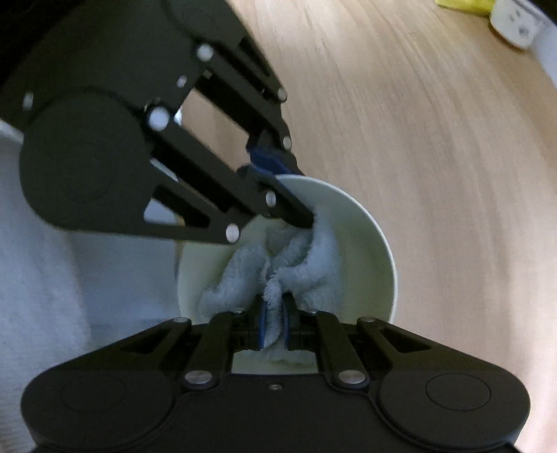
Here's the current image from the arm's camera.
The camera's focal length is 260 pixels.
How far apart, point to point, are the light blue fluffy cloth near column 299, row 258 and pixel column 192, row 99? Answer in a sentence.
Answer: The direct distance between the light blue fluffy cloth near column 299, row 258 and pixel column 192, row 99 works out to 210 millimeters.
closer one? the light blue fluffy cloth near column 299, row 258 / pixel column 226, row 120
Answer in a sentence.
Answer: Measured from the camera, the closer of the light blue fluffy cloth near column 299, row 258 and pixel column 226, row 120 is the light blue fluffy cloth near column 299, row 258.
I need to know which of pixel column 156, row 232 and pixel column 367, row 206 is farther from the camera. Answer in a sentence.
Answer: Between pixel column 156, row 232 and pixel column 367, row 206, the more distant from the lens is pixel column 367, row 206.
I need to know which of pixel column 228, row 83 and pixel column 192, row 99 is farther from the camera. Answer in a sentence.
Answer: Between pixel column 228, row 83 and pixel column 192, row 99, the object deeper in the scene is pixel column 192, row 99.
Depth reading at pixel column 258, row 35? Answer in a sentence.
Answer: Measured from the camera, pixel column 258, row 35 is 229 millimeters away.
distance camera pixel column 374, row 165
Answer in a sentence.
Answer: From the viewpoint of this photo, pixel column 374, row 165 is 177 millimeters away.
